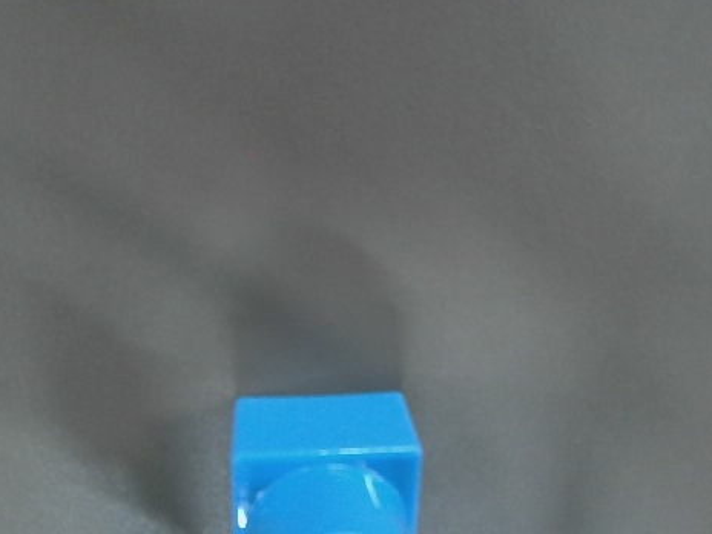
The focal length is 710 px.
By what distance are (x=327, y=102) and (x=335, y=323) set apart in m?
0.03

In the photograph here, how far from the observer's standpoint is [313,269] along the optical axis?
10.8 centimetres

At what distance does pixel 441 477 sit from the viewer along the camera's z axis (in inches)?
4.82

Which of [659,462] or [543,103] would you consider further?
[659,462]

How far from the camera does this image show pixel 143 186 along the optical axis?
102 mm

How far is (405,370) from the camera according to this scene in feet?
0.38

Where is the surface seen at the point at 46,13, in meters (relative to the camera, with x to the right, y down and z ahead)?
(-0.040, -0.033, 0.094)

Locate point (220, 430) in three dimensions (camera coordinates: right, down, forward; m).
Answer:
(-0.022, 0.027, 0.115)

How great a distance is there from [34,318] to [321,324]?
0.04 metres

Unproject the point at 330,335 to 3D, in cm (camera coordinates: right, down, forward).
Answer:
(-0.4, 1.1, 11.2)

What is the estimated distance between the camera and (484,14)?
0.10 m

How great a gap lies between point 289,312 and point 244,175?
0.02 m

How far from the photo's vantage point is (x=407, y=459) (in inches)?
3.75

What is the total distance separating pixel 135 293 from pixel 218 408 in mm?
23

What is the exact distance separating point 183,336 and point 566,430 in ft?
0.22

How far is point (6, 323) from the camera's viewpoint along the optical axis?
106 mm

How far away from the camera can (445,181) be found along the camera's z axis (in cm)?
10.6

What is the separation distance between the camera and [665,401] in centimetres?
12.2
